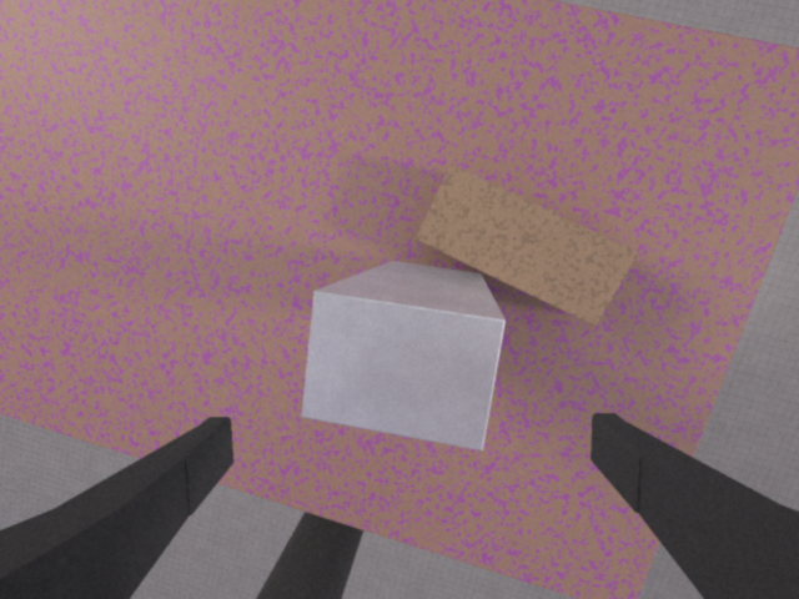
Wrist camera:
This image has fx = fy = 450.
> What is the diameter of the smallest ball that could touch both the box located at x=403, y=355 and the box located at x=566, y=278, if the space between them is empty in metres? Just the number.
0.005
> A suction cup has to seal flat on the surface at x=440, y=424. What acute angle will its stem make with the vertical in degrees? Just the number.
0
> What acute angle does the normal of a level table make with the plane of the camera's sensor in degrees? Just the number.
79
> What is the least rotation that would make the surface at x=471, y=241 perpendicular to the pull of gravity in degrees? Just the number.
0
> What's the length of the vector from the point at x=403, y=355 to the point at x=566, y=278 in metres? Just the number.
0.198
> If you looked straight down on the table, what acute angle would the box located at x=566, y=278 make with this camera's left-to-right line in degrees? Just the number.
25
